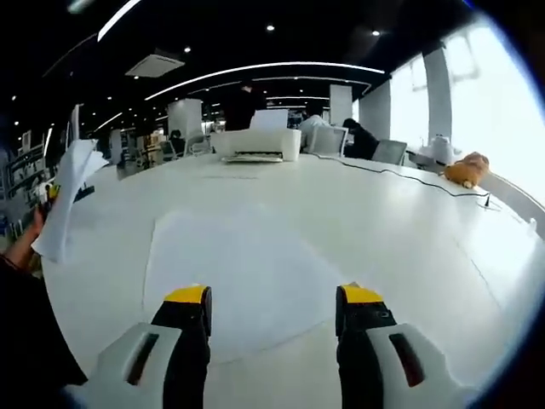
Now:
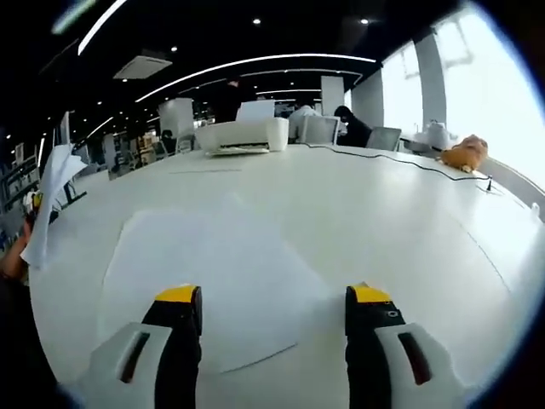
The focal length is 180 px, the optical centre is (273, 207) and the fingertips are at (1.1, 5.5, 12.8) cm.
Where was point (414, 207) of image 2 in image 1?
[415, 221]
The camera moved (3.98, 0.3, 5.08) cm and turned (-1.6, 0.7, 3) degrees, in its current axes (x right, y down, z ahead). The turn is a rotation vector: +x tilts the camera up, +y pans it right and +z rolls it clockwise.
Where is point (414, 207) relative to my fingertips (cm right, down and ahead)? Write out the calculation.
In image 1: (415, 221)
Lens distortion: too large to triangulate
Depth ≈ 23.0 cm
Right of the camera ≈ 23.4 cm
Down from the camera ≈ 0.1 cm
Offset = (right, down, depth) − fingertips = (23.4, 0.1, 23.0) − (1.1, 5.5, 12.8) = (22.3, -5.4, 10.2) cm
Between the fingers? no
